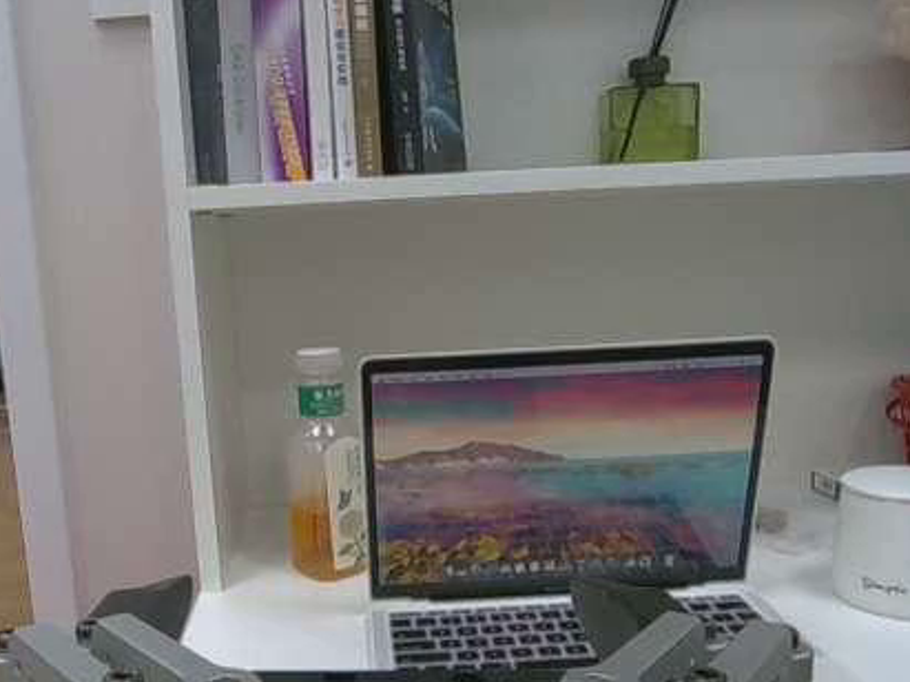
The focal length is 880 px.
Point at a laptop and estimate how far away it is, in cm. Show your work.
Pixel: (570, 494)
Opposite edges: (368, 514), (753, 499)
Size in pixels = sqrt((753 - 368)^2 + (514 - 499)^2) = 385 px
Physical size: about 29.6 cm
Depth = focal length * physical size / size in pixels = 880 * 29.6 / 385 = 67.7 cm
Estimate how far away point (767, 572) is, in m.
0.741
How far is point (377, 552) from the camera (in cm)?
68.2
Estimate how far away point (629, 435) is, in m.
0.648
